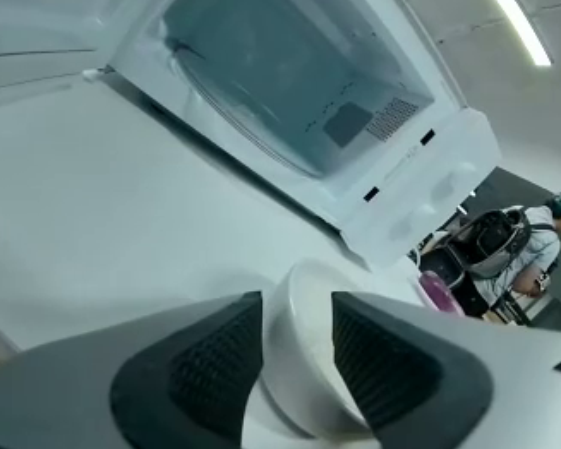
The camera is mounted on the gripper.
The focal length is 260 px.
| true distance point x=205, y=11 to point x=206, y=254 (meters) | 0.400 |
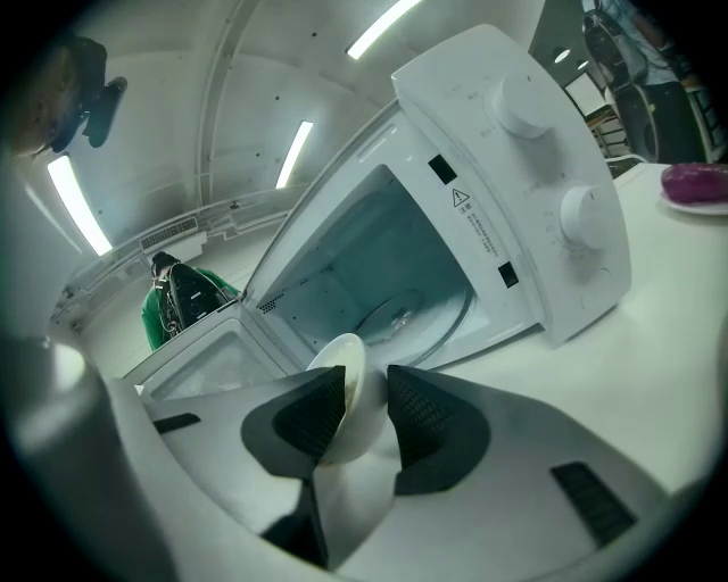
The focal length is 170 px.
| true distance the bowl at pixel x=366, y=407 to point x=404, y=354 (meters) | 0.107 |
